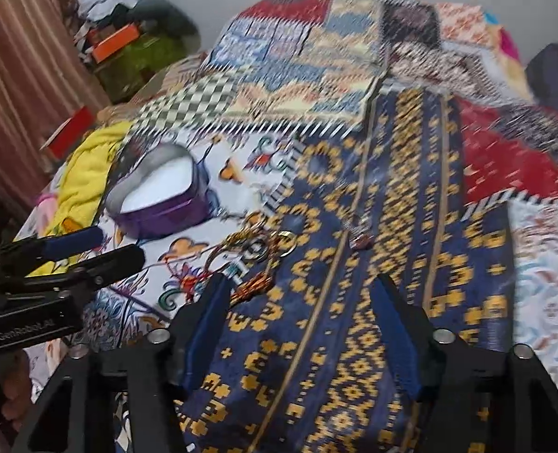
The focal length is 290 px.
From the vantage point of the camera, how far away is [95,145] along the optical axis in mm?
524

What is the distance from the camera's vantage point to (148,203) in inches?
9.76

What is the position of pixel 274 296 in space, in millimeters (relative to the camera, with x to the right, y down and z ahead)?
(-3, 48, 193)

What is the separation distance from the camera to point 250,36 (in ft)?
1.96

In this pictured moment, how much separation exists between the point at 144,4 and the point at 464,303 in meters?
1.86

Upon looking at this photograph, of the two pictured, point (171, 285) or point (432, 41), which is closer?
point (171, 285)

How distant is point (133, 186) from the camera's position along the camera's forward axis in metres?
0.27

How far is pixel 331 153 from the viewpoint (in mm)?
261

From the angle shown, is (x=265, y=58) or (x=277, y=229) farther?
(x=265, y=58)

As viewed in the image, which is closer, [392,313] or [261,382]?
[392,313]

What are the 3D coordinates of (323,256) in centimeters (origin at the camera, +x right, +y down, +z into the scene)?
(3.2, 2.2, 20.8)

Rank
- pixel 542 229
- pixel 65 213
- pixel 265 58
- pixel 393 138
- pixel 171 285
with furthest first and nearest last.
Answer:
1. pixel 265 58
2. pixel 65 213
3. pixel 393 138
4. pixel 171 285
5. pixel 542 229

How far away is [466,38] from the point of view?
465 millimetres

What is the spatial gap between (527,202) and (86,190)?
0.65 meters

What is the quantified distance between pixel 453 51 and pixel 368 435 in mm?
699

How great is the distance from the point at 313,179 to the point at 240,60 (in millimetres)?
471

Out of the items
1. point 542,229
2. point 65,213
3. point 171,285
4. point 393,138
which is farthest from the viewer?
point 65,213

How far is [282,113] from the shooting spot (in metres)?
0.29

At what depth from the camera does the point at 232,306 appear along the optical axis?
189 millimetres

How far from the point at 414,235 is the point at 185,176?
20.7 cm

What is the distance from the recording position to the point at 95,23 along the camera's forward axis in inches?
44.04

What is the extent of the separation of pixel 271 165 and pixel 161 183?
11.0cm

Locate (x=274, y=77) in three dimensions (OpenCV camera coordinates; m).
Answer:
(-0.008, -0.196, 0.343)
